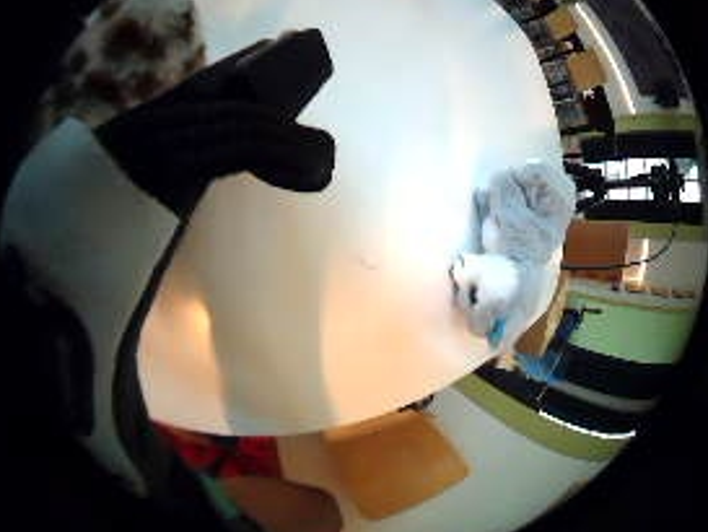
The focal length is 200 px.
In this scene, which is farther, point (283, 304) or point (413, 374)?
point (413, 374)

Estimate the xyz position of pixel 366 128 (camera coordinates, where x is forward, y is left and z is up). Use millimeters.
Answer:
(110, -9, 90)

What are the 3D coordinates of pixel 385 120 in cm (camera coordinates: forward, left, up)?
(11.2, -2.3, 10.0)

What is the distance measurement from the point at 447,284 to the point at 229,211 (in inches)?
6.93

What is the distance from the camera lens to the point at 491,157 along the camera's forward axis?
157 millimetres

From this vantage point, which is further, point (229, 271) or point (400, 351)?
point (400, 351)

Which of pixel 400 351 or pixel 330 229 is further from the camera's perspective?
pixel 400 351

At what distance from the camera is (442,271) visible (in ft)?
0.529

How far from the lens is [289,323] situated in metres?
0.123

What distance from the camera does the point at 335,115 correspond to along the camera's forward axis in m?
0.100

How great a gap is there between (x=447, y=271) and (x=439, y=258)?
0.017 metres

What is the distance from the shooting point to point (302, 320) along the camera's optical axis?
0.412ft

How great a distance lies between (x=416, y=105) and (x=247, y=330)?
204 mm

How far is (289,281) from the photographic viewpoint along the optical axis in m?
0.117

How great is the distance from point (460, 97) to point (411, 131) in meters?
0.086

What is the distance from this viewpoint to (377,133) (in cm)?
11.3

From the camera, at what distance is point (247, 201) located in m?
0.096

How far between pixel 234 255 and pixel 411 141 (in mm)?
142

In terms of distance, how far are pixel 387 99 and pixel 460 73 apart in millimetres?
116

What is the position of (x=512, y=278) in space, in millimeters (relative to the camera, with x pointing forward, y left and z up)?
(128, -123, -14)

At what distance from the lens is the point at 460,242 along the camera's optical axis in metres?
0.163
